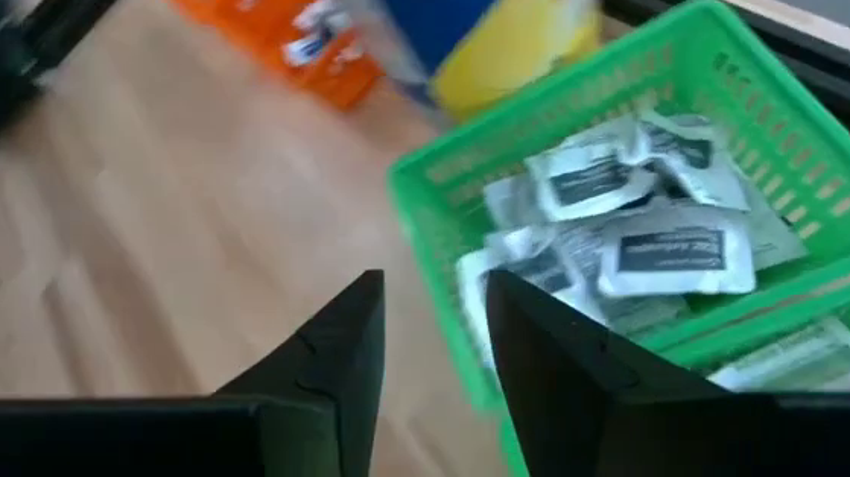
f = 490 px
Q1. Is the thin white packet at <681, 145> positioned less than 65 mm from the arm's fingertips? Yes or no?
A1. No.

